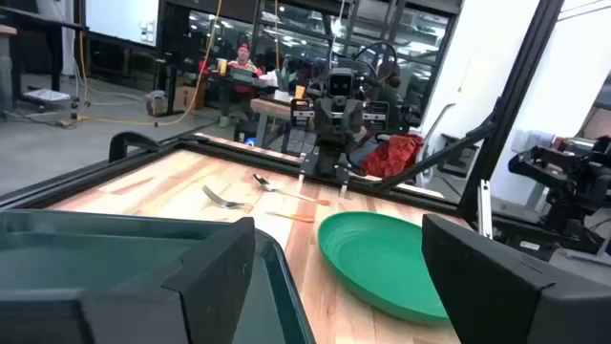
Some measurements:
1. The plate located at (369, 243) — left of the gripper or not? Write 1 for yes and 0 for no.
0
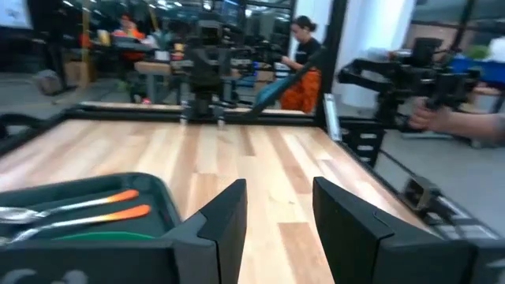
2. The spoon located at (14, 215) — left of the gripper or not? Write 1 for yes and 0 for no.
1
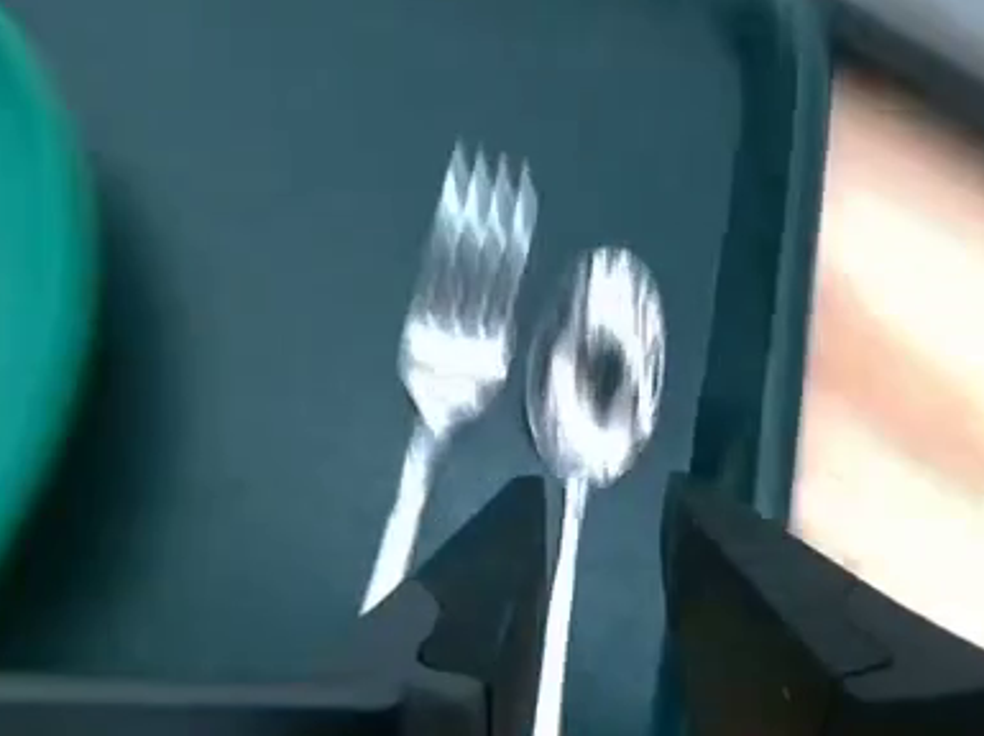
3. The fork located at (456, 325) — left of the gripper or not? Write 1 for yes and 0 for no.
1
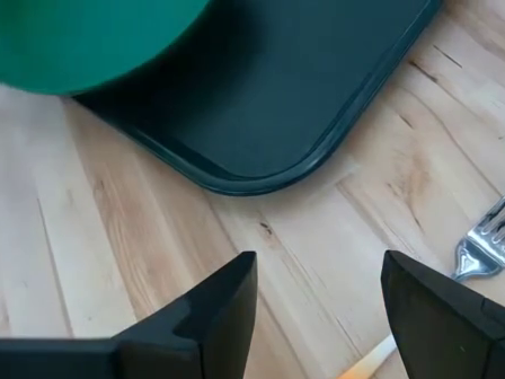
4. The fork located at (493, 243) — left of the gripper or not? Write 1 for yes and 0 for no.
0
